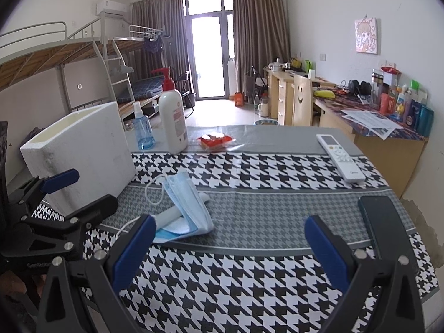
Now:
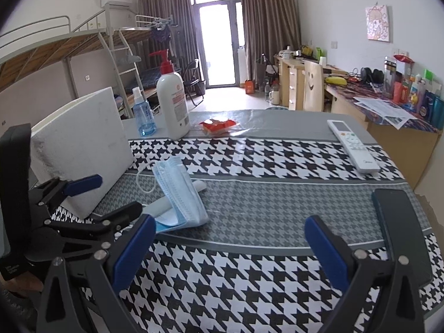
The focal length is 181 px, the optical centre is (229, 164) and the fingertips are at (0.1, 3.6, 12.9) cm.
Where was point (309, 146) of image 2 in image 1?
[300, 159]
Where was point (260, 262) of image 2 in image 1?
[263, 262]
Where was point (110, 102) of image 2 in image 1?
[115, 117]
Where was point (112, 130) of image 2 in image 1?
[117, 144]
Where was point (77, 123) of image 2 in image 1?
[85, 137]
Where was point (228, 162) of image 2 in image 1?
[227, 176]
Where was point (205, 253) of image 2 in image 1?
[213, 257]
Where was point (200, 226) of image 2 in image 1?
[206, 233]
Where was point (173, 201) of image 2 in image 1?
[185, 212]
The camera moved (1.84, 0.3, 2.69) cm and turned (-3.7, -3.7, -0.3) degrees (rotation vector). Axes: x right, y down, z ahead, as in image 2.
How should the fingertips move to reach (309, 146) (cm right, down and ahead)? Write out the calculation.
Same point in image 1: (300, 159)
Lens distortion: small
Corrected for the turn = (300, 159) rotated by (3.7, 3.7, 0.3) degrees = (314, 147)
Disparity in x = 314 - 309 = 5 px, too small to triangulate
Depth: about 31.3 cm
Right of the camera: about 14.9 cm
Down from the camera: about -3.4 cm
Offset = (right, down, depth) - fingertips = (14.9, -3.4, 31.3) - (0.1, 3.6, 12.9) = (14.8, -7.0, 18.4) cm
Between the fingers? no
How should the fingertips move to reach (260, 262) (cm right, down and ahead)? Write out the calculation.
Same point in image 1: (263, 262)
Lens distortion: large, but it mostly cancels out here
Corrected for the turn = (263, 262) rotated by (3.7, 3.7, 0.3) degrees = (273, 249)
Disparity in x = 273 - 260 = 13 px
Pixels from centre = 273 - 229 = 44 px
Depth = (focal length * move right - pixels from centre * move ahead) / disparity = (181 * 1.84 - 44 * 2.69) / 13 = (333.04 - 118.36) / 13 = 214.68 / 13 = 16.5 cm
Right of the camera: about 3.2 cm
Down from the camera: about 10.1 cm
Offset = (right, down, depth) - fingertips = (3.2, 10.1, 16.5) - (0.1, 3.6, 12.9) = (3.1, 6.5, 3.6) cm
Between the fingers? no
